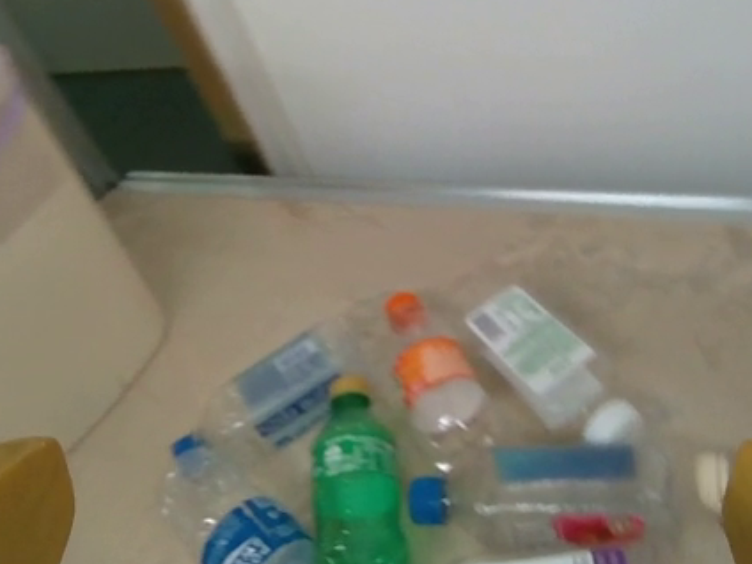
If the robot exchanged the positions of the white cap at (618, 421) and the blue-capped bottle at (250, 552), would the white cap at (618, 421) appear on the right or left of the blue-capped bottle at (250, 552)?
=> Left.
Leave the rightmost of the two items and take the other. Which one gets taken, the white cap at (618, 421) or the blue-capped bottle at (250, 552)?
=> The blue-capped bottle.
